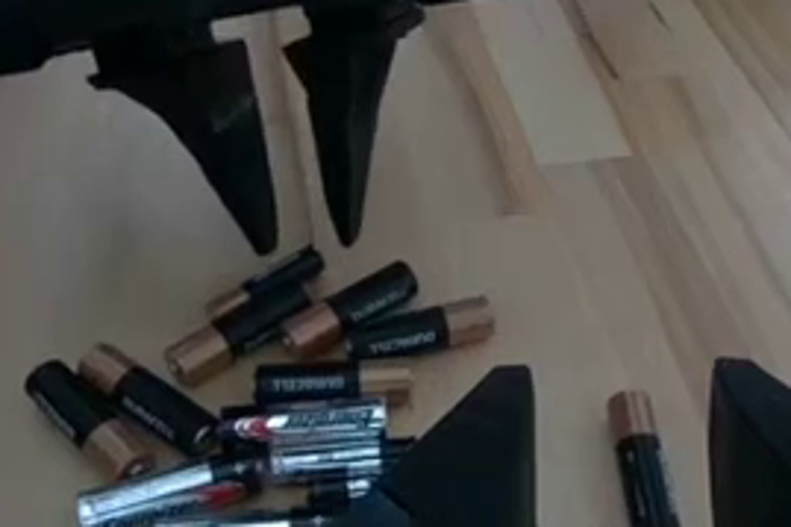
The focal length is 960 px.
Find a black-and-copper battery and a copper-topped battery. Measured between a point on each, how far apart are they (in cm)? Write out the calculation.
Black-and-copper battery: at (454, 325), depth ≈ 31.8 cm
Copper-topped battery: at (198, 357), depth ≈ 30.2 cm
Offset in the image plane ≈ 8.0 cm
Depth offset = 31.8 − 30.2 = 1.6 cm
Straight-line distance = √(offset in the image plane² + depth offset²) = √(8.0² + 1.6²) = 8.2 cm
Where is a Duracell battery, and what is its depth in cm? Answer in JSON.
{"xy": [74, 404], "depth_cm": 28.3}
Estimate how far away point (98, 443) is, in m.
0.276
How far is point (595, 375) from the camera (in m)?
0.318
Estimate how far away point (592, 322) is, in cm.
33.4
